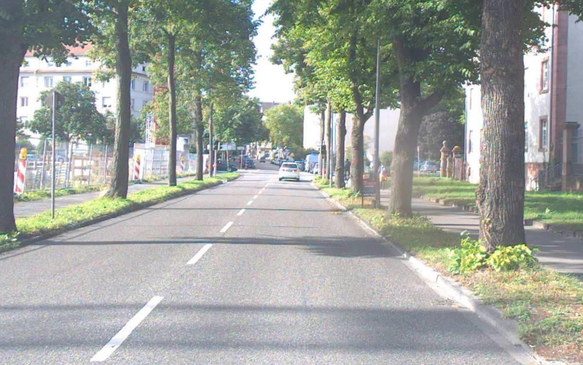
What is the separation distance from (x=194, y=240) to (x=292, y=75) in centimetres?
4206

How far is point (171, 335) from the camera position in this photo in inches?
285

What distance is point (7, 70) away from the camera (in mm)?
15277

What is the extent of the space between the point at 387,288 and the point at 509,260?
1576 millimetres

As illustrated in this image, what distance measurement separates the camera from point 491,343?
23.9 ft

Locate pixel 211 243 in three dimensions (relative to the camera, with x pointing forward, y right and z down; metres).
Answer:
(16.01, -1.57, 1.12)

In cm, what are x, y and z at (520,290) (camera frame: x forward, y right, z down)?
(927, 261, 117)

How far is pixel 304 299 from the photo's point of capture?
372 inches

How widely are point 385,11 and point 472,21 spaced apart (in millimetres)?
2234

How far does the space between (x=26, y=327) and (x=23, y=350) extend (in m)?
1.12

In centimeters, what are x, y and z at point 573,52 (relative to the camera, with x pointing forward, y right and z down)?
(4564, 1602, -701)

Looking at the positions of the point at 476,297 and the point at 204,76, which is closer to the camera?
the point at 476,297

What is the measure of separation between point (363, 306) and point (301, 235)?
9089 millimetres

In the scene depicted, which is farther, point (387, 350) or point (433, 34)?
point (433, 34)

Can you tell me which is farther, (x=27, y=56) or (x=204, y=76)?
(x=204, y=76)

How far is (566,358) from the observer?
6.58 meters

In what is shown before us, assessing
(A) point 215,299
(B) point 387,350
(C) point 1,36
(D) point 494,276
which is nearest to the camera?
(B) point 387,350

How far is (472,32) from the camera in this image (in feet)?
59.8

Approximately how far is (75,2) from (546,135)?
3792cm

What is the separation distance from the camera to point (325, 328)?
7.74 metres

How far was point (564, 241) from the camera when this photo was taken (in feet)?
54.4

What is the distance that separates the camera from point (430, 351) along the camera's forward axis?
6.89m

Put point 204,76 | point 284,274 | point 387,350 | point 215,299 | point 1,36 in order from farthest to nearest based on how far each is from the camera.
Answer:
point 204,76, point 1,36, point 284,274, point 215,299, point 387,350
